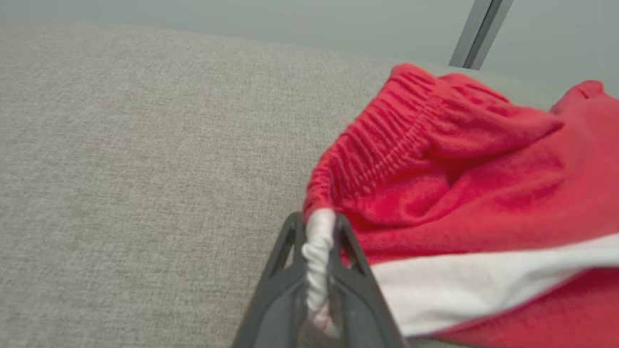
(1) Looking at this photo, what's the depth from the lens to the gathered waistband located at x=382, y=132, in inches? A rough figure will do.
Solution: Approximately 5in
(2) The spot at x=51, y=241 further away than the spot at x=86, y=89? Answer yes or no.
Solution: No
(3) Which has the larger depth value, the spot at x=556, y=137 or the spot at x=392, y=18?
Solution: The spot at x=392, y=18
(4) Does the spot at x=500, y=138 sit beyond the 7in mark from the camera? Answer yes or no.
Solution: No
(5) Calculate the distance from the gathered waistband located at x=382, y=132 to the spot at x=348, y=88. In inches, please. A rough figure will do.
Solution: Approximately 6in
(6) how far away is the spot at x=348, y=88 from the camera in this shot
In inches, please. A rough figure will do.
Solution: Approximately 10in
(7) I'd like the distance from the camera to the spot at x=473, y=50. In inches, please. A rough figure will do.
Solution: Approximately 25in
